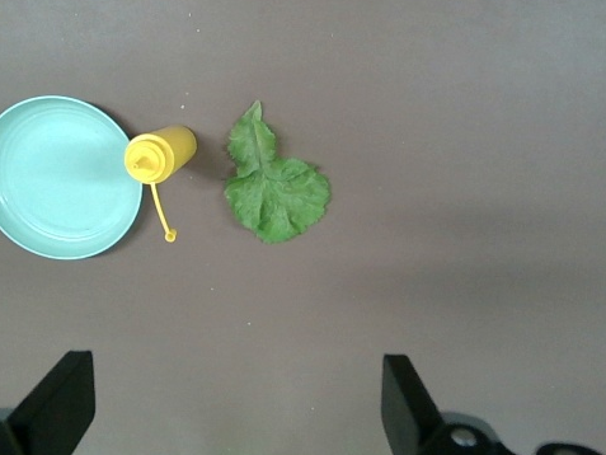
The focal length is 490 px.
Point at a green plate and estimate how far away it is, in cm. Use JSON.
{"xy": [29, 197], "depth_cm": 60.4}
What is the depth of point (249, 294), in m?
0.636
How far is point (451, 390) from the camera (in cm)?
66.2
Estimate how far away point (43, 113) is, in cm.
57.8
